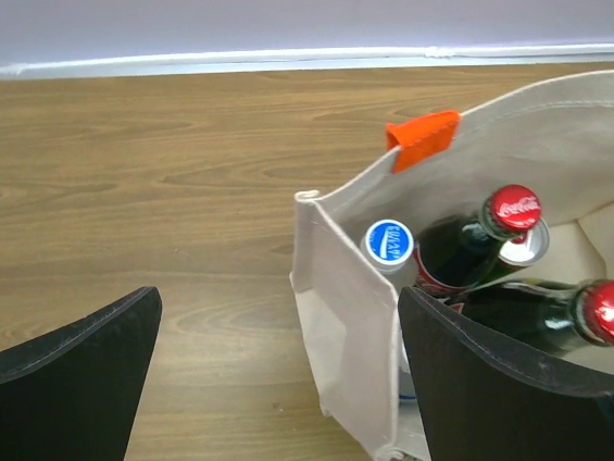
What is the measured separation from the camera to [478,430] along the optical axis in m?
0.086

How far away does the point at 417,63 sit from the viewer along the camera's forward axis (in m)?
0.553

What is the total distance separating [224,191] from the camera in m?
0.493

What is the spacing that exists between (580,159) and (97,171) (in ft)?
1.601

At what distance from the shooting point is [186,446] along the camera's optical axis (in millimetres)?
414

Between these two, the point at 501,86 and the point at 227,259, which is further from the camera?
the point at 501,86

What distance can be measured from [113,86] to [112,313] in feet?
1.657

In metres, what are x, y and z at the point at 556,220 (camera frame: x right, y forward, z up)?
(0.268, 0.461, 0.011)

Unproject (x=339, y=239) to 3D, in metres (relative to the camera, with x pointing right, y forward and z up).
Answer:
(0.016, 0.215, -0.005)

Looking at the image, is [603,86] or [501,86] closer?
[603,86]

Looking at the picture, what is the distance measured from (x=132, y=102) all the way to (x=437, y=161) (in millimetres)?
406

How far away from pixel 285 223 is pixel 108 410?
1.256ft

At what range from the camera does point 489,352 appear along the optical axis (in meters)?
0.087

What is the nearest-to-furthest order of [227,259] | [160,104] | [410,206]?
[410,206]
[227,259]
[160,104]

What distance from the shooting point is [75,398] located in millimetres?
91

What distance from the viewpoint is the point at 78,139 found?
20.11 inches

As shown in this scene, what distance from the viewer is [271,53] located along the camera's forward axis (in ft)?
1.806

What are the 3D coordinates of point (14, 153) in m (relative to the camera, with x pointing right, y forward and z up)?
(-0.354, 0.504, 0.093)

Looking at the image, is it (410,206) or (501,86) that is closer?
(410,206)

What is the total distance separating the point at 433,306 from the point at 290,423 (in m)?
0.351

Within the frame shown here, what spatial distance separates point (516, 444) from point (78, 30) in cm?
60.0

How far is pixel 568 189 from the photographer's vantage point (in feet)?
1.235

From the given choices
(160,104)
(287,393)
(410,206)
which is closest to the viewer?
(410,206)
